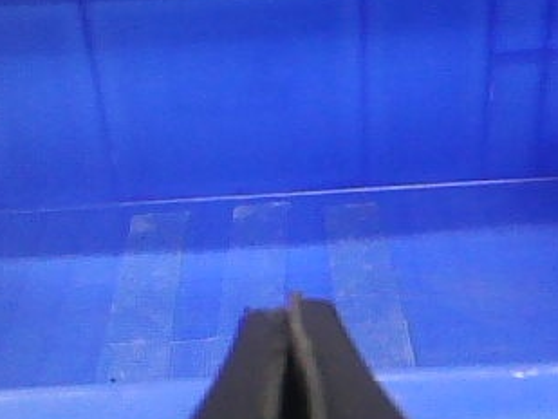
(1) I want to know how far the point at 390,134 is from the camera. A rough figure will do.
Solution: Around 474 millimetres.
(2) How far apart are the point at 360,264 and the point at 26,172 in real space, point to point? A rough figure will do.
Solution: Around 188 millimetres.
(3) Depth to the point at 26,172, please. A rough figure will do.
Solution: Around 483 millimetres.
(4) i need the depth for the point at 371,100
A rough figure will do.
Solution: Around 462 millimetres.
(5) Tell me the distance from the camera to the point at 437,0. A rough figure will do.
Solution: Around 432 millimetres.
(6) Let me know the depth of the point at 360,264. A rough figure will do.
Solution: Around 443 millimetres.
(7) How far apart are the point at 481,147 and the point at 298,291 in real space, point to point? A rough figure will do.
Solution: Around 133 millimetres.
